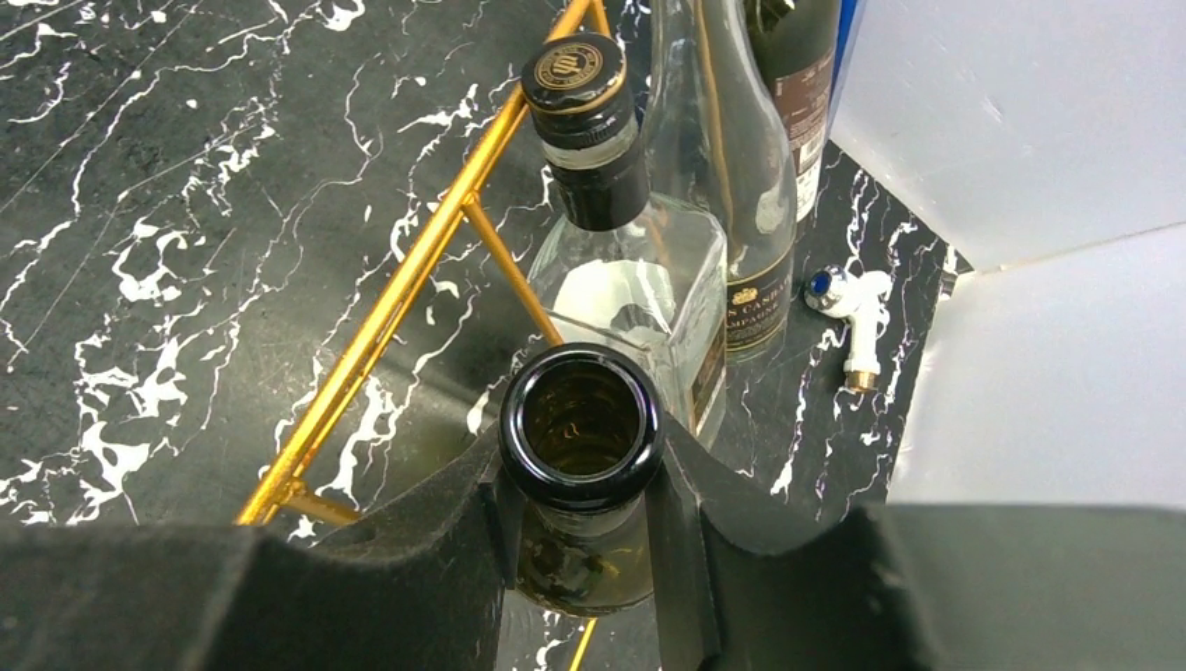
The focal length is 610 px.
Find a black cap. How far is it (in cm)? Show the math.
Pixel: (574, 76)
Edge pixels: (565, 38), (592, 146)
Size in pixels = √((592 − 565)² + (146 − 38)²) = 111 px
Physical size ≈ 3.0 cm
Distance = focal length × physical size ÷ size in pixels = 610 × 3.0 ÷ 111 = 16.5 cm
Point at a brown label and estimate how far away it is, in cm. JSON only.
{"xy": [760, 297], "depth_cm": 33.3}
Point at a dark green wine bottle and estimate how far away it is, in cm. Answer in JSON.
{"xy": [792, 45], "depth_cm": 29.6}
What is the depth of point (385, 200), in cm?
35.7
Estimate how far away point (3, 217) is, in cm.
27.8
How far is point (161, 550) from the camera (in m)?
0.033
